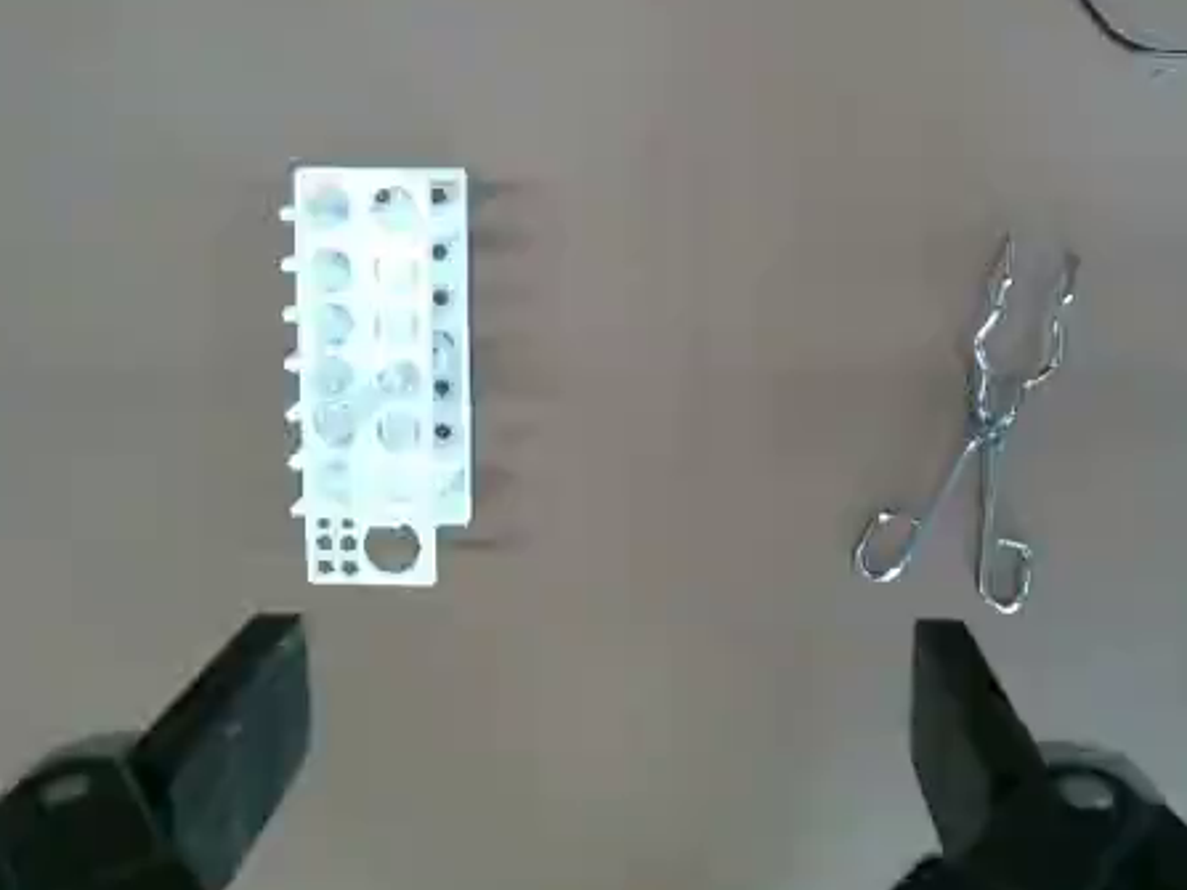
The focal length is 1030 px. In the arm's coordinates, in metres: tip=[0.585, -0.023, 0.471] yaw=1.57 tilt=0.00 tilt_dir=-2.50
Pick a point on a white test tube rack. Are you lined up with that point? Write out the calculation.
White test tube rack: pixel (375, 375)
Going straight down, the gripper lands at: (673, 286)
Gap right in the picture ≈ -0.154 m
Gap up in the picture ≈ -0.036 m
Picture right, in the arm's axes = (cos(yaw), sin(yaw)) = (cos(1.57), sin(1.57)) = (0.001, 1.000)
Picture up, in the arm's axes = (-sin(yaw), cos(yaw)) = (-1.000, 0.001)
Move = gap right * picture right + gap up * picture up = -0.154 * (0.001, 1.000) + (-0.036) * (-1.000, 0.001) = (0.036, -0.154) m
New position = tip + move = (0.585, -0.023) + (0.036, -0.154) = (0.621, -0.177) m
Length of the move = sqrt(0.036^2 + (-0.154)^2) = 0.158 m
Lined up (within 0.02 m)? 0.158 >= 0.02, so no
